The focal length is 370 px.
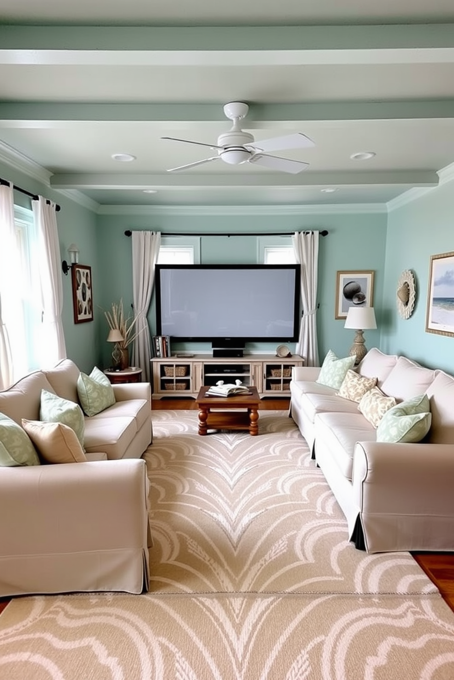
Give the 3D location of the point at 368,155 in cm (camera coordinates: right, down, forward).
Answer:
(125, -163, 329)

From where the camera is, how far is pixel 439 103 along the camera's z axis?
7.88 ft

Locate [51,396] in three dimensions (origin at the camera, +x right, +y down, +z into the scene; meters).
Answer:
(-1.23, 0.40, 2.61)

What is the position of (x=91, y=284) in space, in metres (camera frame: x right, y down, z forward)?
(-1.82, -0.75, 5.00)

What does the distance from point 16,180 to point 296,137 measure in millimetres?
2541

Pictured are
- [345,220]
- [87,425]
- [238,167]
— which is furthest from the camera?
[345,220]

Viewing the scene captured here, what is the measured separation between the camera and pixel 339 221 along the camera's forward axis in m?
5.29

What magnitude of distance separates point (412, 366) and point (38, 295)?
11.6 feet

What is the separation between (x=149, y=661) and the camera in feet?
5.09

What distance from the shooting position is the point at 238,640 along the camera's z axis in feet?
5.40

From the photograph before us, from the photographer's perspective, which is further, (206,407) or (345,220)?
(345,220)

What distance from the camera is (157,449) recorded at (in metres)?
3.56

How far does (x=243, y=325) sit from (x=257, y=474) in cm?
269

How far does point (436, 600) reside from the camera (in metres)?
1.85

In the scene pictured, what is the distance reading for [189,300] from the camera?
536 centimetres

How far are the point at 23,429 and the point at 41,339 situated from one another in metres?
1.90

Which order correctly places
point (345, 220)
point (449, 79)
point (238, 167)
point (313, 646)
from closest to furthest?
point (313, 646), point (449, 79), point (238, 167), point (345, 220)

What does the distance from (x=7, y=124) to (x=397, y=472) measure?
10.7 ft

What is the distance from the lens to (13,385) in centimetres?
257

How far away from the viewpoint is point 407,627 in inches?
66.9

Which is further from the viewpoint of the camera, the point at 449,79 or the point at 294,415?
the point at 294,415

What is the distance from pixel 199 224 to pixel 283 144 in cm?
319

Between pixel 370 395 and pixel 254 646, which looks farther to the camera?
pixel 370 395
